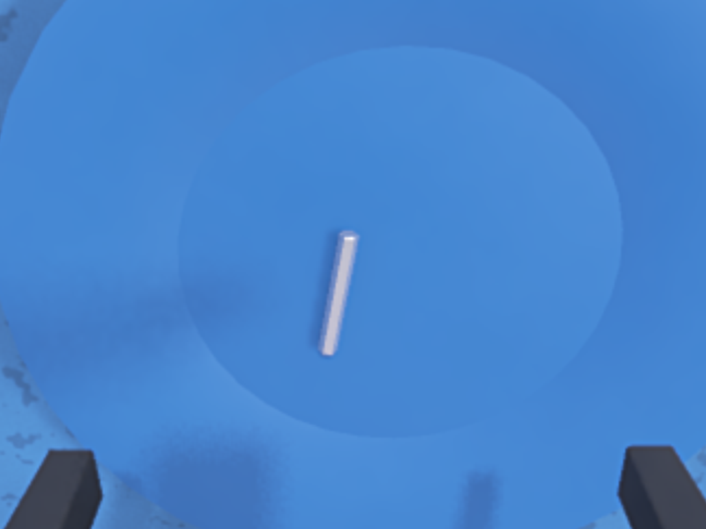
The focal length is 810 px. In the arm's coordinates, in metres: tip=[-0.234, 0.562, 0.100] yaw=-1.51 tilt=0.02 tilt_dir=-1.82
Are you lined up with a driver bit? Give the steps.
Driver bit: pixel (338, 292)
Where the gripper would land: (347, 270)
Offset right in the image: about -0.002 m
Offset up in the image: about -0.007 m
Image right, in the arm's axes = (cos(yaw), sin(yaw)) = (cos(-1.51), sin(-1.51)) = (0.061, -0.998)
Image up, in the arm's axes = (-sin(yaw), cos(yaw)) = (0.998, 0.061)
Move = offset right * image right + offset up * image up = -0.002 * (0.061, -0.998) + (-0.007) * (0.998, 0.061) = (-0.007, 0.002) m
New position = tip + move = (-0.234, 0.562) + (-0.007, 0.002) = (-0.241, 0.564) m
Distance to move = sqrt((-0.007)^2 + 0.002^2) = 0.007 m
Lined up (within 0.02 m)? 0.007 < 0.02, so yes
